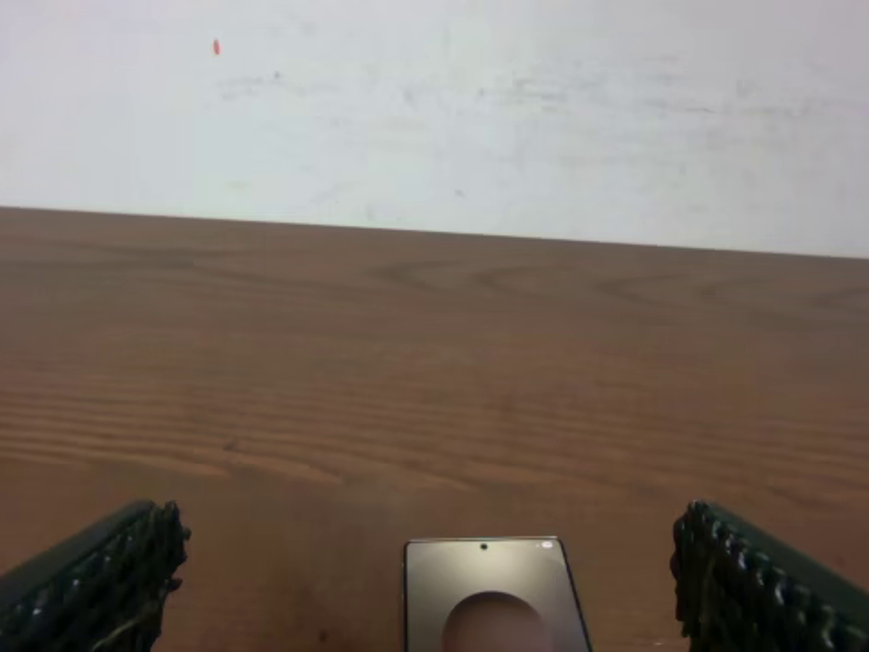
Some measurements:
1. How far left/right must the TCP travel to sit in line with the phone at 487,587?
2.6 centimeters to the right
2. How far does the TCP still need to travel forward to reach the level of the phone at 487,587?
11.0 centimeters
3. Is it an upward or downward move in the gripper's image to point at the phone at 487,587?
down
